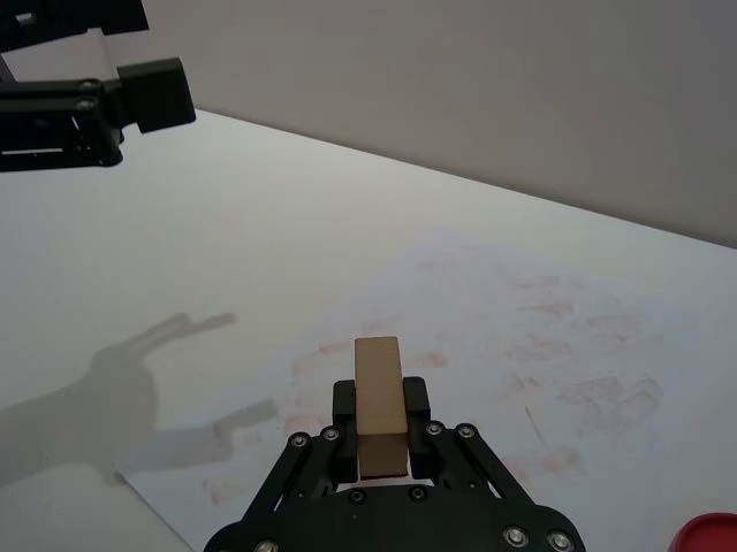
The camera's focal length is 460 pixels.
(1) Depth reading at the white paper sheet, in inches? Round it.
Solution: It's about 10 in away.
